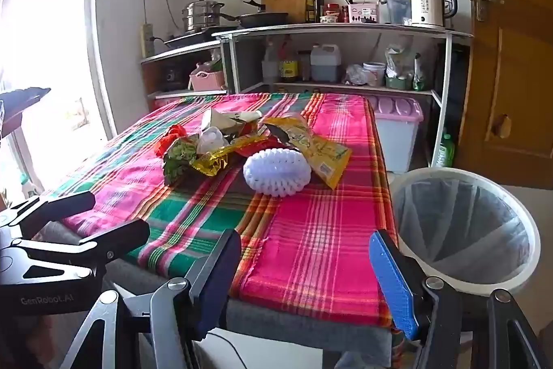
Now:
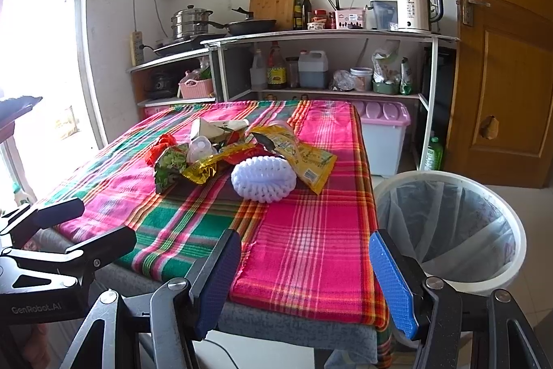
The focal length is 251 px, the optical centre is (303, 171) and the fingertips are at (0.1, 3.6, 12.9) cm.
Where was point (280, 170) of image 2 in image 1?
[294, 163]
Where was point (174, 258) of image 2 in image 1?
[182, 253]
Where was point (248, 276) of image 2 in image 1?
[260, 274]
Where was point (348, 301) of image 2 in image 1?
[365, 302]
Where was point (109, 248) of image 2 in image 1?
[123, 240]
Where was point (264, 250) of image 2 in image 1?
[276, 246]
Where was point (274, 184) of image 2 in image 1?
[287, 177]
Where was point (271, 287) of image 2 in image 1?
[283, 286]
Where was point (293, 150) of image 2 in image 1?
[308, 143]
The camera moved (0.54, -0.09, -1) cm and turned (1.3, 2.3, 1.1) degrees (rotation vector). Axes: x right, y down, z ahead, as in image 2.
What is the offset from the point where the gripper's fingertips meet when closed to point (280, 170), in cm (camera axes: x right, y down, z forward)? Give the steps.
In image 1: (294, 163)
Lens distortion: small
With the camera's turn undone = (294, 163) rotated by (-1.3, -2.3, -1.1) degrees = (284, 169)
Disparity in x = 284 - 280 = 4 px, too small to triangulate
Estimated depth ~ 26.4 cm
Right of the camera = (x - centre x) * depth / focal length = (280 - 303) * 26.4 / 251 = -2.4 cm
Down from the camera = (y - centre y) * depth / focal length = (170 - 171) * 26.4 / 251 = -0.1 cm
From the fingertips = (right, down, depth) - fingertips = (-2.4, -0.1, 26.4) - (0.1, 3.6, 12.9) = (-2.5, -3.7, 13.5) cm
Between the fingers? no
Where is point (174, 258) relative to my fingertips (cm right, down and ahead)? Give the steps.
In image 1: (182, 253)
Lens distortion: too large to triangulate
Estimated depth ~ 19.5 cm
Right of the camera ~ -11.6 cm
Down from the camera ~ 7.8 cm
From the fingertips = (right, down, depth) - fingertips = (-11.6, 7.8, 19.5) - (0.1, 3.6, 12.9) = (-11.7, 4.2, 6.6) cm
Between the fingers? no
